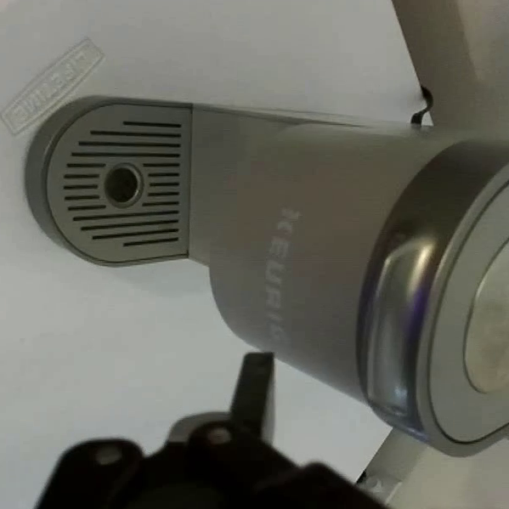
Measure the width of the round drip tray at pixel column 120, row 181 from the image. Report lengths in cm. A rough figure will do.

about 11 centimeters

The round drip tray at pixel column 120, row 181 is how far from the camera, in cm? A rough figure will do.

about 42 centimeters

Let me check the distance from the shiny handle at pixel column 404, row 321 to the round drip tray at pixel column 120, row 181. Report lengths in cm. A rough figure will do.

about 30 centimeters

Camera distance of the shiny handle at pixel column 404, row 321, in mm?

about 193 millimeters

